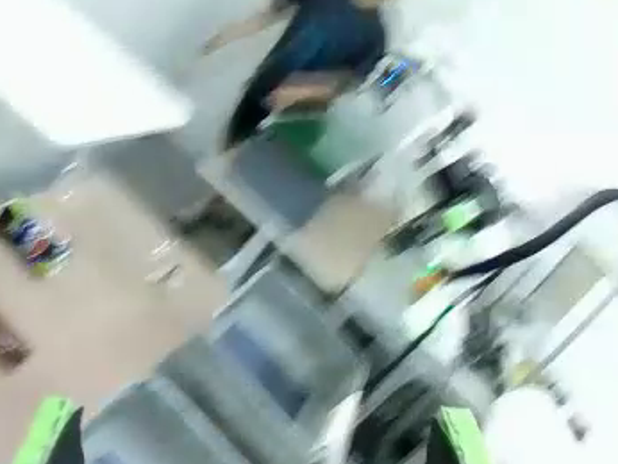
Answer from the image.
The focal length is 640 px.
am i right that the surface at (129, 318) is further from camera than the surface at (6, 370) yep
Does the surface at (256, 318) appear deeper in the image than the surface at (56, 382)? yep
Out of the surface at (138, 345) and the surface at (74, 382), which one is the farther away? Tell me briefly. The surface at (138, 345) is deeper.
